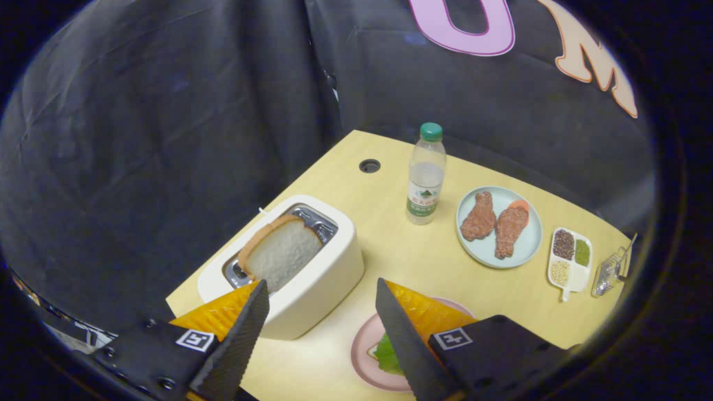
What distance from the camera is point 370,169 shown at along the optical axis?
598 mm

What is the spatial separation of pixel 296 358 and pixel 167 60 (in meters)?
0.821

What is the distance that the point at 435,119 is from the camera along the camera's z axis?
59.7 cm

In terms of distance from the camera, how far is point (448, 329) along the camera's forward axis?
77 millimetres

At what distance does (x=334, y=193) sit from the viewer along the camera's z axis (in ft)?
1.806

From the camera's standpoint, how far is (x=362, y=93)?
0.648 m

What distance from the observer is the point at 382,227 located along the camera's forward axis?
464 mm

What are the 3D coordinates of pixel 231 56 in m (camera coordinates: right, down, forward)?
(-0.336, -0.469, 0.438)

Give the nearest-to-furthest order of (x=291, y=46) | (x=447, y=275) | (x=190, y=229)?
(x=447, y=275), (x=291, y=46), (x=190, y=229)

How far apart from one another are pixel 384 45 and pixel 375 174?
0.419m

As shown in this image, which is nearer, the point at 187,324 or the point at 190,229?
the point at 187,324

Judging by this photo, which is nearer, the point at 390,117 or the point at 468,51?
the point at 468,51

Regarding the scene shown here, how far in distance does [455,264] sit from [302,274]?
11.49 inches

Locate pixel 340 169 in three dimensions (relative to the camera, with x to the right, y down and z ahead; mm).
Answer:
(-43, -99, 613)

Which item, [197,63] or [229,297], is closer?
[229,297]

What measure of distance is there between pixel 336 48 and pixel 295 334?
0.805 m

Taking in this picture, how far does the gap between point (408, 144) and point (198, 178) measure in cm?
65.4

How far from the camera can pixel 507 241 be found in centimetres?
37.0

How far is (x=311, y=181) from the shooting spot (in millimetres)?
594

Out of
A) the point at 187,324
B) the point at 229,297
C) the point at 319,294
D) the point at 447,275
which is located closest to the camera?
the point at 187,324

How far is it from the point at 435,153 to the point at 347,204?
0.857 feet

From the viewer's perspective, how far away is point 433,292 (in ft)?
1.149

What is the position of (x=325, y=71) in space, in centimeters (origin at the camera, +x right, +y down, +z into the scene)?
(-9.1, -48.6, 62.8)
